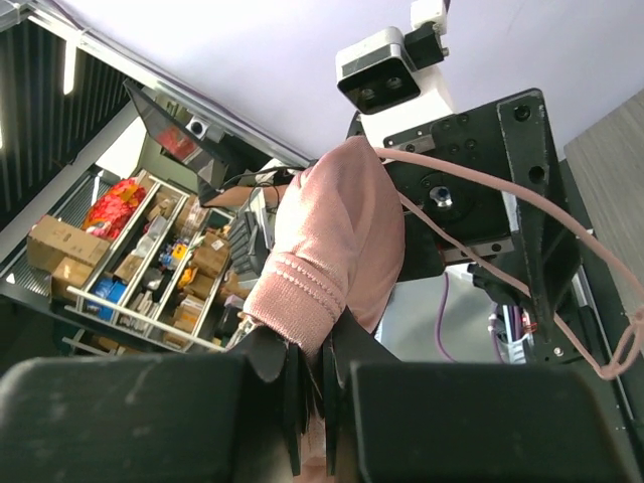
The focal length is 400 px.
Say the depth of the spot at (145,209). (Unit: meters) approximately 3.846 m
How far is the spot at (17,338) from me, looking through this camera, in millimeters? approximately 3596 mm
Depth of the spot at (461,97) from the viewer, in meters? approximately 0.681 m
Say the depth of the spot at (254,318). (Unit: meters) approximately 0.093 m
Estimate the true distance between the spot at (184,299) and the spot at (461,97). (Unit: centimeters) approximately 350.6 cm
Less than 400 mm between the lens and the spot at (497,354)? no
